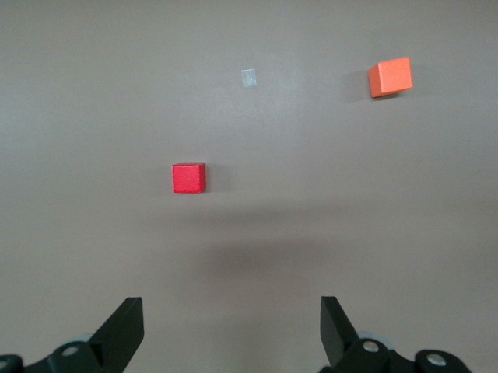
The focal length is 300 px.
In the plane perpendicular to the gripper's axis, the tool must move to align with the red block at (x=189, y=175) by 0.097 m left and 0.056 m up.
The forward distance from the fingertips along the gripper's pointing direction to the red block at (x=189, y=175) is 0.360 m.
